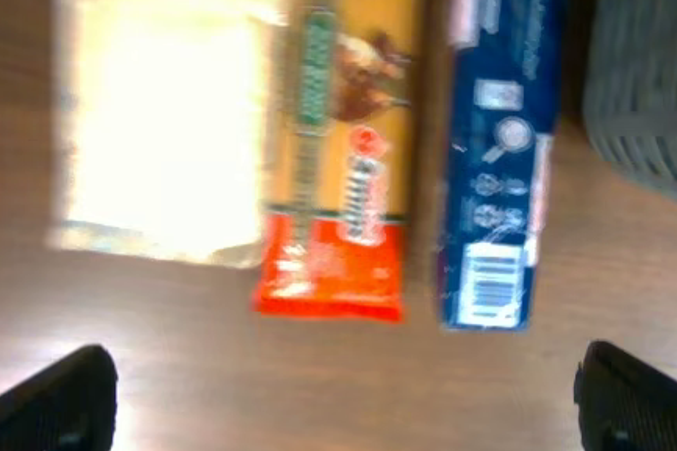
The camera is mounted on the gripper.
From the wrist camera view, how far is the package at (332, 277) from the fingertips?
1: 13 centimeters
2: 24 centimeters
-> 2
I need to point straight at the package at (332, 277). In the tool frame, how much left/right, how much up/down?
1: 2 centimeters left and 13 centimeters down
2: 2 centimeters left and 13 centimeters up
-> 1
